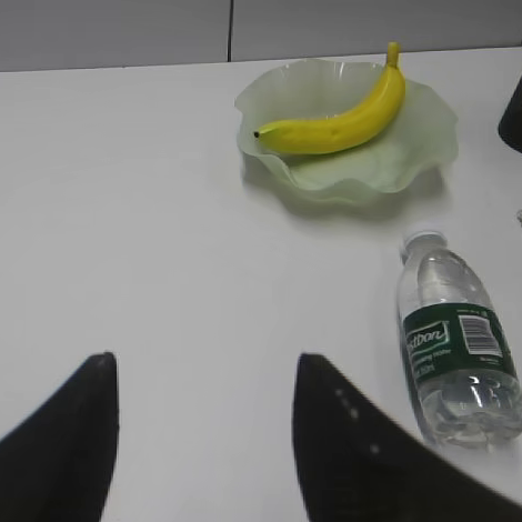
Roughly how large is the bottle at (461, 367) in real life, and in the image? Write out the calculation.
Real size ≈ 16.3 cm
Edge pixels: (417, 232), (487, 446)
Size in pixels = sqrt((487 - 417)^2 + (446 - 232)^2) = 225 px
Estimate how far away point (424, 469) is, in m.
0.07
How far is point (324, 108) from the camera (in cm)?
60.9
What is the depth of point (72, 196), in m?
0.53
